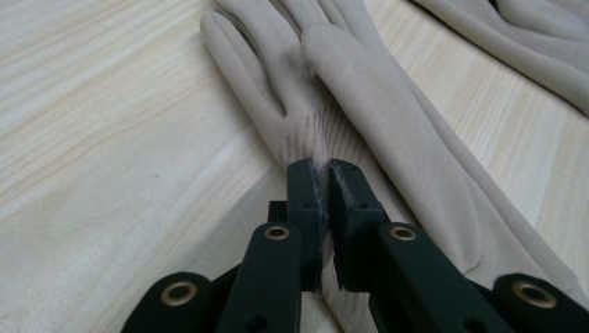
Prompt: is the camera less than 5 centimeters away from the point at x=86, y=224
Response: No

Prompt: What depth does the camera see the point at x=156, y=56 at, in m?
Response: About 0.133 meters

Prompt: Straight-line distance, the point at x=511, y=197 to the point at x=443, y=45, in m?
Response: About 0.093 meters

